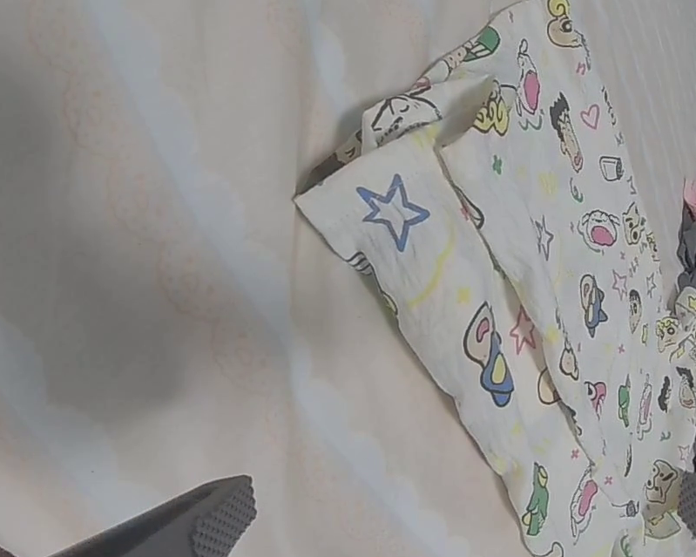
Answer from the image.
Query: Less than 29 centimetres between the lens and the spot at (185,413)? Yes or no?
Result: Yes.
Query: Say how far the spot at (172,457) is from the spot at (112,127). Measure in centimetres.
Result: Approximately 10.1 centimetres.
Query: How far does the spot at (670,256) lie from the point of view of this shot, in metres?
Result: Estimated at 0.483 metres.
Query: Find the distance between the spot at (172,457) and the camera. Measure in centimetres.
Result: 13.7 centimetres.
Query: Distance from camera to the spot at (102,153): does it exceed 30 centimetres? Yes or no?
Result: No.
